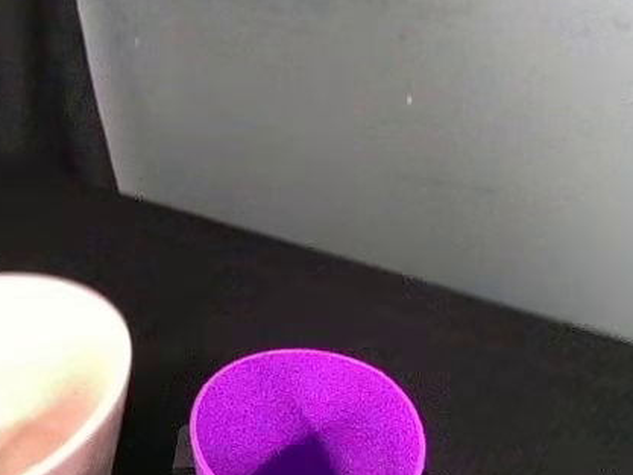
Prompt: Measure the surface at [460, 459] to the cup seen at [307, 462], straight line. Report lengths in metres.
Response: 0.154 metres

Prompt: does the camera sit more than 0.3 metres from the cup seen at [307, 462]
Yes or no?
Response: No

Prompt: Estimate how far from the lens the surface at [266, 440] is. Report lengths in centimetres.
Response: 16.1 centimetres

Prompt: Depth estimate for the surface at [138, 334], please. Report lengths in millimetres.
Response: 357 millimetres

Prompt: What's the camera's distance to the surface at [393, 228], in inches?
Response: 30.0 inches

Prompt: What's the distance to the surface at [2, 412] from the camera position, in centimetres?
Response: 26.5 centimetres

